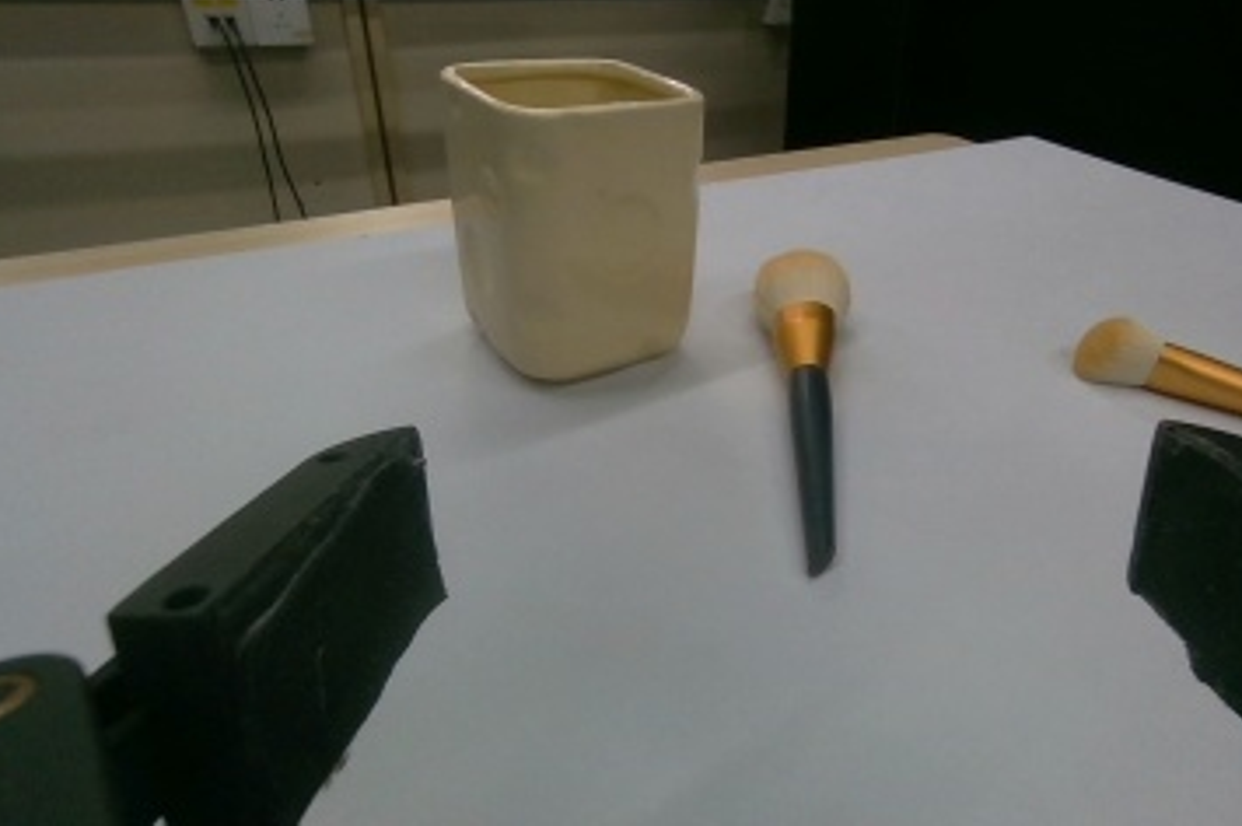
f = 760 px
A grasp on the cream square cup at (572, 208) requires a jaw opening of about 9.7 centimeters.
Of the wall socket at (246, 19) and the cream square cup at (572, 208), the camera is farther from the wall socket.
The straight-line distance between the cream square cup at (572, 208) and the wall socket at (246, 19) is 126.5 centimeters.
